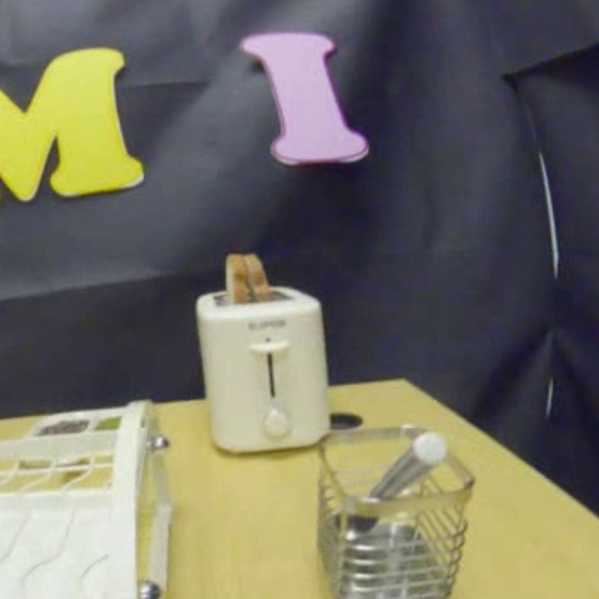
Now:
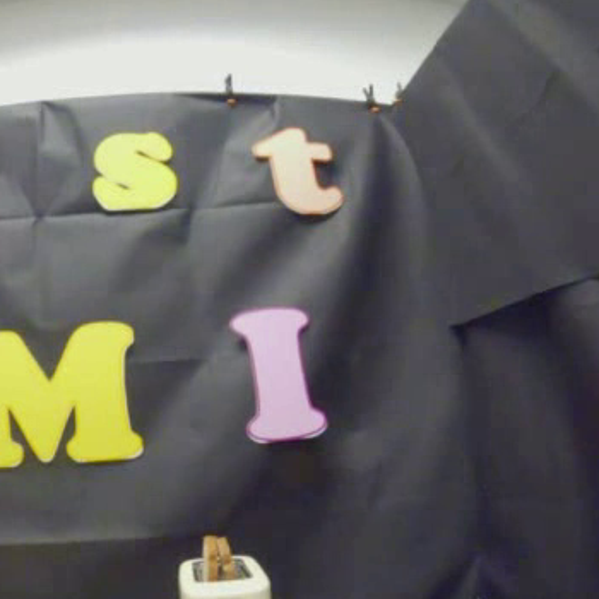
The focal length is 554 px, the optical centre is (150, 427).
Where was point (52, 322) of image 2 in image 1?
[24, 58]
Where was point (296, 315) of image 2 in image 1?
[319, 40]
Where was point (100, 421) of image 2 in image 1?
[89, 149]
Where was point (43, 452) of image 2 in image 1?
[23, 190]
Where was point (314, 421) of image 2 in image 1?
[353, 145]
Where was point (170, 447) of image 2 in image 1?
[177, 173]
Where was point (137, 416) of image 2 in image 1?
[134, 140]
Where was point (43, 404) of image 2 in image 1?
[19, 139]
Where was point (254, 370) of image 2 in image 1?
[274, 90]
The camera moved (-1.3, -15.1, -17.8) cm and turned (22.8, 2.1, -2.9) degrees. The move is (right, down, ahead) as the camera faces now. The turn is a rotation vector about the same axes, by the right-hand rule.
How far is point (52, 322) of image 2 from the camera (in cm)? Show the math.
Same point in image 1: (24, 58)
Lens distortion: too large to triangulate
Depth by eye: about 109.5 cm
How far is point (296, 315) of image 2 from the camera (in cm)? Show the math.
Same point in image 1: (319, 40)
Lens distortion: too large to triangulate
Depth by eye: about 109.2 cm
